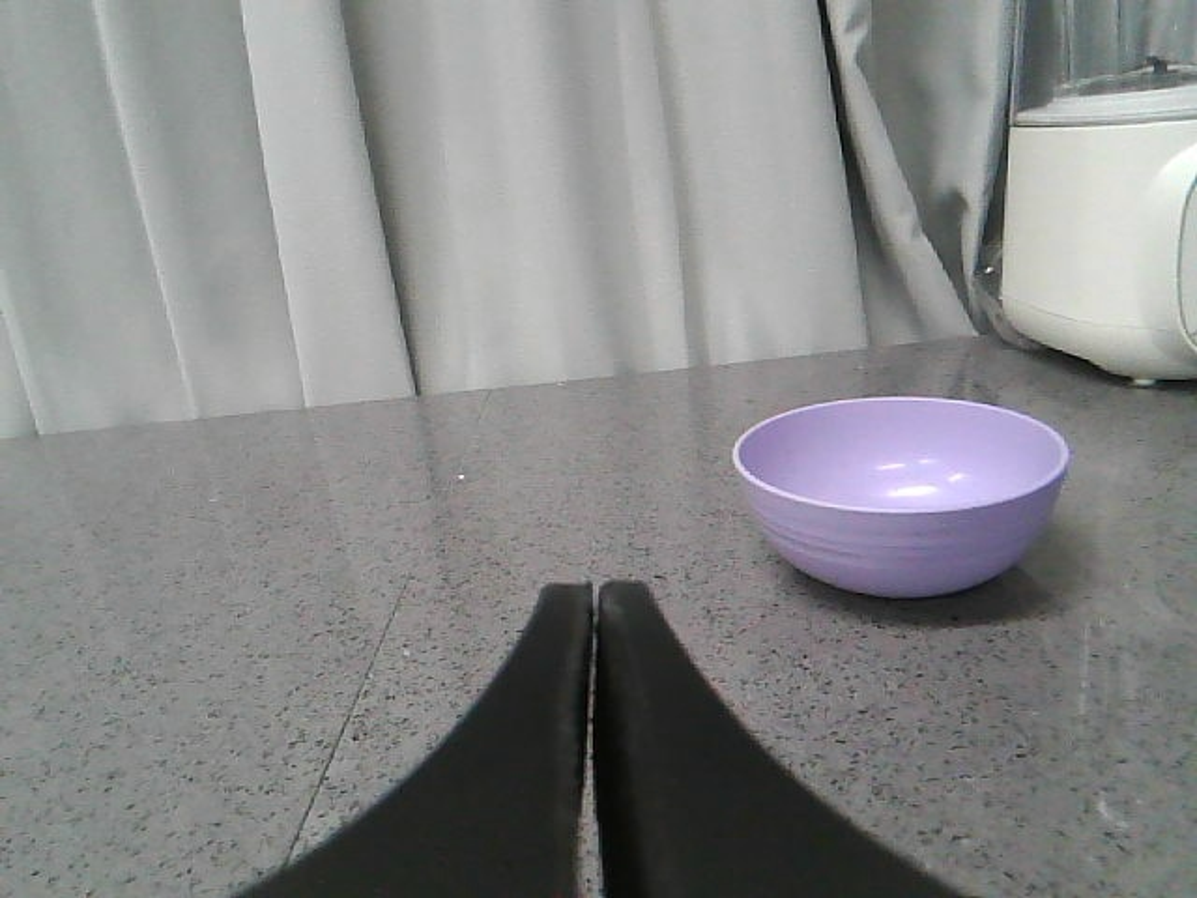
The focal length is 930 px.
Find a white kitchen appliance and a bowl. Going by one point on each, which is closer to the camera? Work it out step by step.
White kitchen appliance: pixel (1098, 244), depth ~ 57.2 cm
Bowl: pixel (911, 519), depth ~ 34.9 cm
Compare the depths: 34.9 < 57.2
Answer: bowl
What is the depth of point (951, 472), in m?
0.457
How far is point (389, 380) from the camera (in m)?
0.780
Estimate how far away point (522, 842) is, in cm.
6.5
